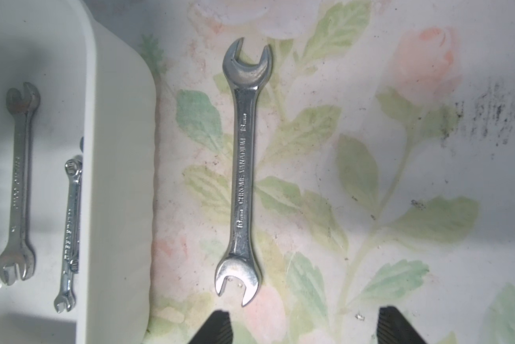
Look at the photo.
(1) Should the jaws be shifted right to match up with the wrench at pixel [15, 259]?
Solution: No
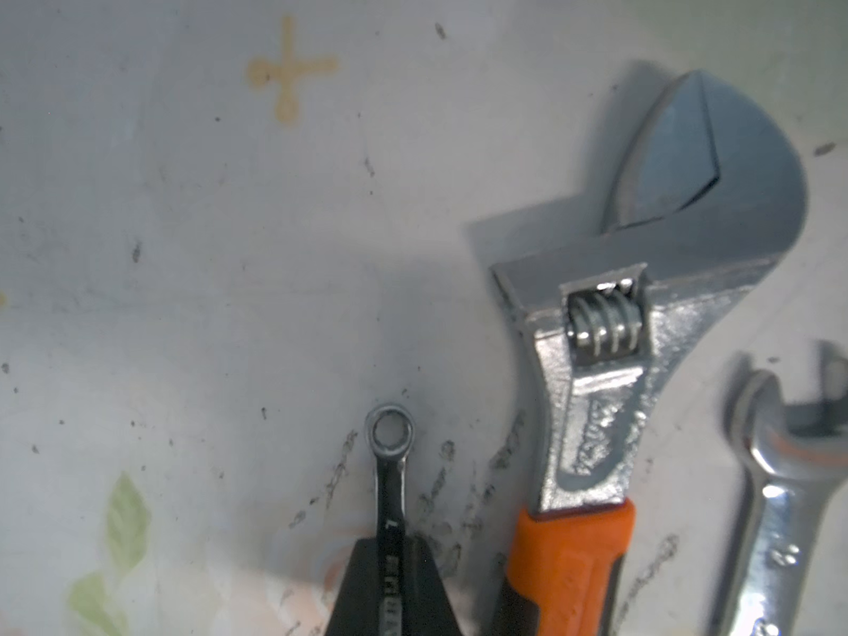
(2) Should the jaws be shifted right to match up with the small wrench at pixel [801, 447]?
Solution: Yes
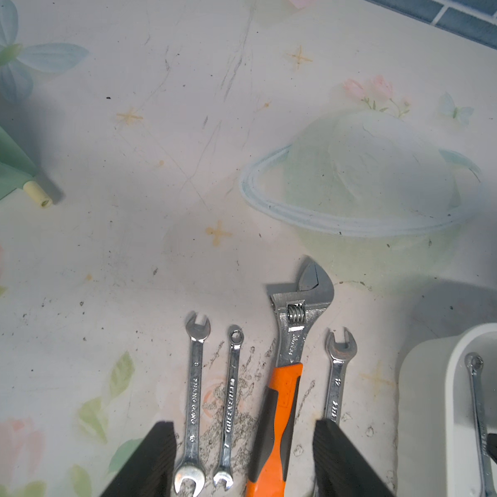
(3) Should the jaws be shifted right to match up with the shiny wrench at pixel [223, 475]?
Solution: No
